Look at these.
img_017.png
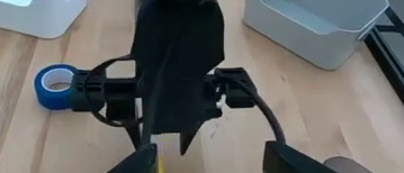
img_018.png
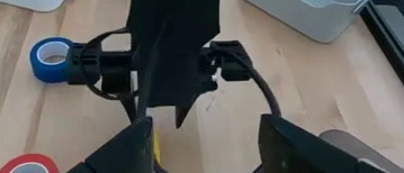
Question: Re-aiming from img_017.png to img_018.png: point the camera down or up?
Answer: Down

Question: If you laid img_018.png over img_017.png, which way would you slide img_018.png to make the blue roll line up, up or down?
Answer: Down

